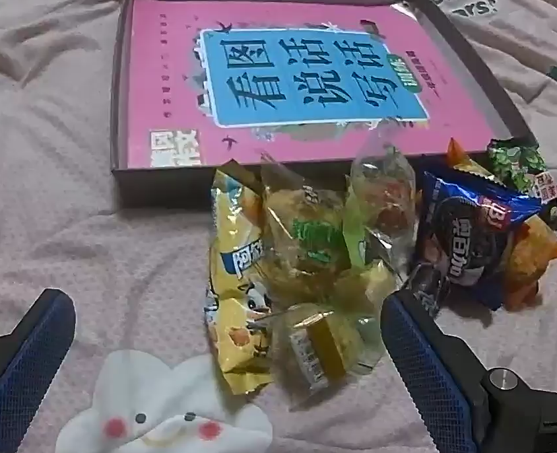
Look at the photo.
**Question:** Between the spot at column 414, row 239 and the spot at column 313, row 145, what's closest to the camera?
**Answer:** That would be the spot at column 414, row 239.

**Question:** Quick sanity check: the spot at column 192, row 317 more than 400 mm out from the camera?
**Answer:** no

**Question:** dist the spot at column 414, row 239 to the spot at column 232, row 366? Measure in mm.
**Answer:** Roughly 123 mm.

